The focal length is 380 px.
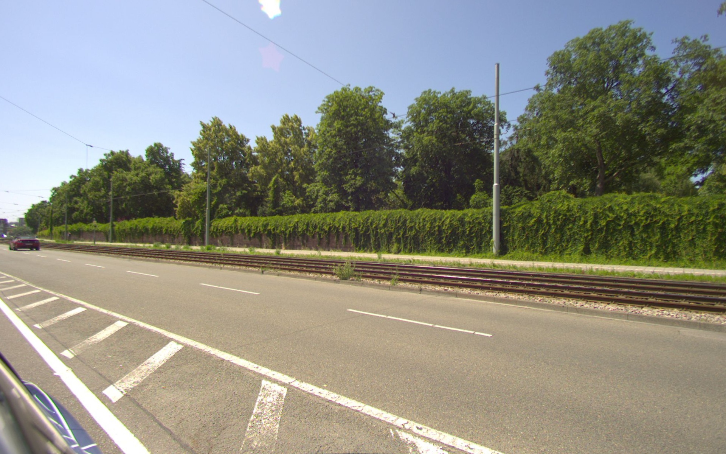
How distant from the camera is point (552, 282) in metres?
12.1

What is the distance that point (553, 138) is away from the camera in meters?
23.0

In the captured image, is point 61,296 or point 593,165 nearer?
point 61,296

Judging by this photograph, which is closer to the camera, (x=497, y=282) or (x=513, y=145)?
(x=497, y=282)

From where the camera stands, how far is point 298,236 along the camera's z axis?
31.7 m

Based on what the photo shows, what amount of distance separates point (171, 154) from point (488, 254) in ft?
224

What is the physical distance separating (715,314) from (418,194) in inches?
965

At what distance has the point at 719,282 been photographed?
11.3m

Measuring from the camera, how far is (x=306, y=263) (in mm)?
19727

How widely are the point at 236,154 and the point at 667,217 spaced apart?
4395cm

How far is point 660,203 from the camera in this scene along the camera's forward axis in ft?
53.7

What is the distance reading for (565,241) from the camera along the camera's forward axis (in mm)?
18568

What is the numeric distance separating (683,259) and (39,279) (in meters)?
24.5

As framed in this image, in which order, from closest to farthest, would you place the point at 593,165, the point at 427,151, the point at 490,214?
the point at 490,214
the point at 593,165
the point at 427,151

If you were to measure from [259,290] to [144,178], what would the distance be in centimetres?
6181

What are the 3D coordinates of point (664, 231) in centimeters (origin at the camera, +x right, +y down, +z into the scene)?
(1313, 24, 1613)

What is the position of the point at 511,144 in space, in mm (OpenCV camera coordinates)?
(16548, -8489, 40572)

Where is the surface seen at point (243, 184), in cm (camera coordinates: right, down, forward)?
(-1371, -487, 4544)

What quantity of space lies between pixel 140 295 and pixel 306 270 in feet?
28.1

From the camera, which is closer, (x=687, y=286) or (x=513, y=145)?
(x=687, y=286)

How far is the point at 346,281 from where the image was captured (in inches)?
460

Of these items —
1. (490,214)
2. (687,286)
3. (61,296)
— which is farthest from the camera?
(490,214)

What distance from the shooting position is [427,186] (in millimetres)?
30496
